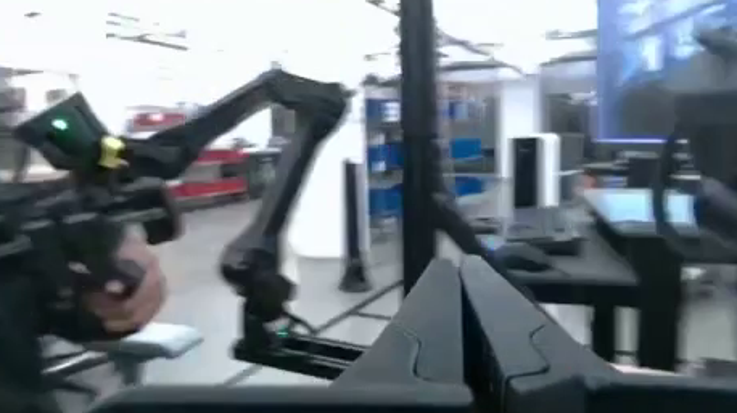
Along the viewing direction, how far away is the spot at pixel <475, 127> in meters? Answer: approx. 4.04 meters
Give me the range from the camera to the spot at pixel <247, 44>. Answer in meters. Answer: approx. 4.51 meters
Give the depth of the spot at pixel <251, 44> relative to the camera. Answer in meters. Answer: approx. 4.52 meters
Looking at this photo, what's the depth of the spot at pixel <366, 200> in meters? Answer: approx. 3.57 meters
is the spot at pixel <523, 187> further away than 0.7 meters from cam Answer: yes
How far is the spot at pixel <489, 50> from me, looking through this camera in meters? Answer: approx. 3.99 meters
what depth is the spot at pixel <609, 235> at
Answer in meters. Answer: approx. 1.07 meters
